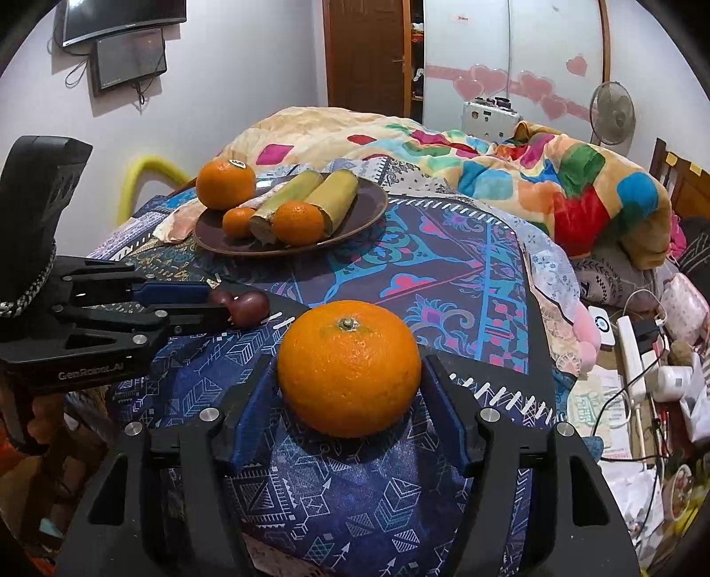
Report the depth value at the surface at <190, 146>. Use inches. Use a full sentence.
Measured from the camera, the surface at <190, 146> is 47.5 inches away.
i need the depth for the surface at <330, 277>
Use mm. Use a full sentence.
From the viewpoint of this photo, the surface at <330, 277> is 202 millimeters away.
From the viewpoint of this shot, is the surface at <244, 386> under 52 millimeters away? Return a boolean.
False
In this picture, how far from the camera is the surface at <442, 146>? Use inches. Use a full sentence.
The surface at <442, 146> lies at roughly 25.8 inches from the camera.
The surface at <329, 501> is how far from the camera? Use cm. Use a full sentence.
The range from the camera to the surface at <329, 501> is 9.0 centimeters.
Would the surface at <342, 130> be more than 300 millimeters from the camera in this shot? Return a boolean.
True
